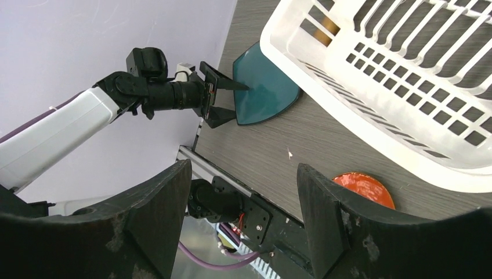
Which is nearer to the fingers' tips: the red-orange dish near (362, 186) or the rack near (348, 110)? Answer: rack
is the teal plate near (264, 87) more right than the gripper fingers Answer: Yep.
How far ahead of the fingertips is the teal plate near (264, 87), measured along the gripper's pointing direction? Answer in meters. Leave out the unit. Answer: 0.340
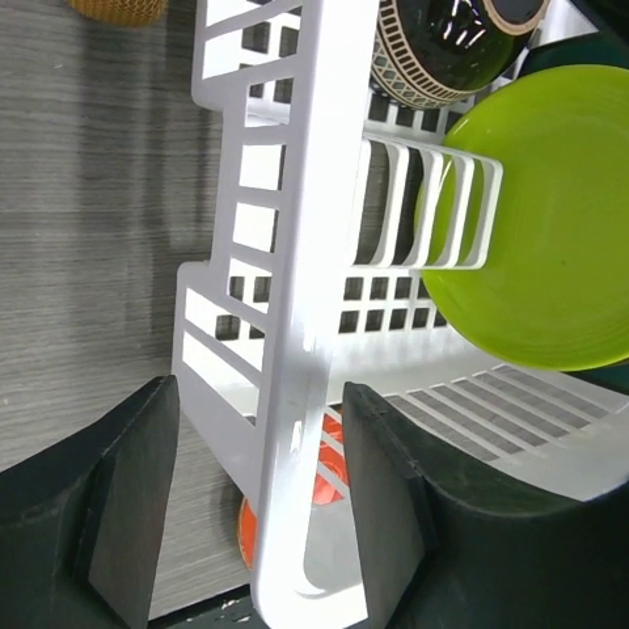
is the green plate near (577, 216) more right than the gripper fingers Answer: Yep.
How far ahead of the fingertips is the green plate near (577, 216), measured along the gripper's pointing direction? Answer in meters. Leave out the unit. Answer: 0.145
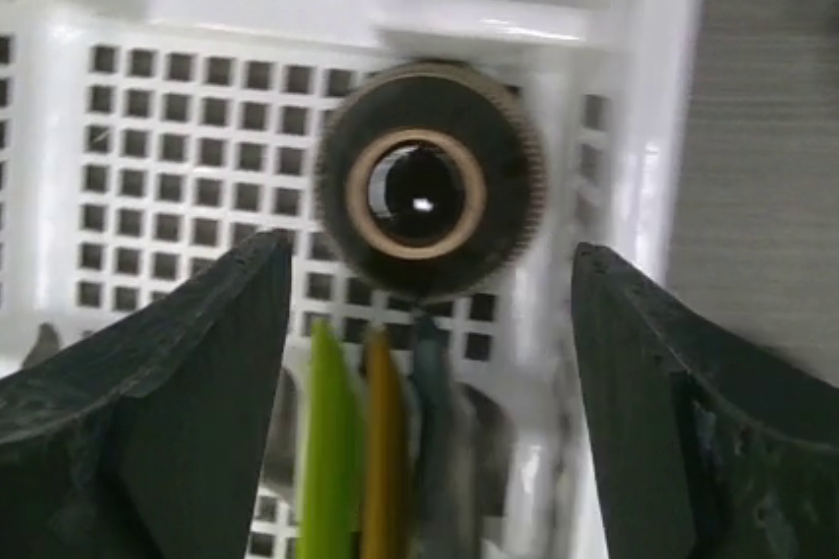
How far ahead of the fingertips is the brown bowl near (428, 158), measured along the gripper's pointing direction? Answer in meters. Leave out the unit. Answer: 0.138
